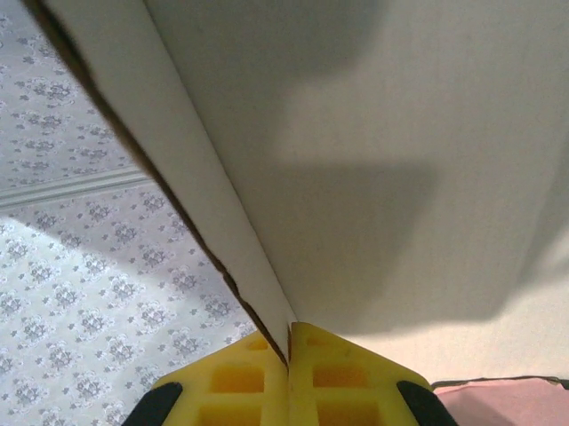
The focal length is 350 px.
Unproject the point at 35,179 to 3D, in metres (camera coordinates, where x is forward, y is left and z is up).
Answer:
(0.742, 0.541, 0.073)

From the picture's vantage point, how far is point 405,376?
6.5 cm

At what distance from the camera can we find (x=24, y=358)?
680 mm

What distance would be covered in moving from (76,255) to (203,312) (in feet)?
1.04

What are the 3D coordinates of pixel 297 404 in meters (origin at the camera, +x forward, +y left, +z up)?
(0.058, -0.002, -0.032)

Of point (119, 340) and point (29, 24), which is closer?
point (29, 24)

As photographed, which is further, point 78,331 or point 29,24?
point 78,331

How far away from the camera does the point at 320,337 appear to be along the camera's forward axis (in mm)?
83

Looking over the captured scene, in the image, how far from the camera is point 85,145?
64.3 cm

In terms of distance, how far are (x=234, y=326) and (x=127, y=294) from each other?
9.09 inches

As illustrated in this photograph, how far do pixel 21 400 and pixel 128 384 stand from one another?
0.721 ft

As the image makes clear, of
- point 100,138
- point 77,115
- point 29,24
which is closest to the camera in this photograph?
point 29,24

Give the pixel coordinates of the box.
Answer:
(400, 177)

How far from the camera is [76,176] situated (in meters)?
0.75

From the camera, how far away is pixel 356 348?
0.08 meters

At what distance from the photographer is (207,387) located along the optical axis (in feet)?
0.21

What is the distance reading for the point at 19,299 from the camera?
72.2 cm

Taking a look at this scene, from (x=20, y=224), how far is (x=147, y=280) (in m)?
0.35
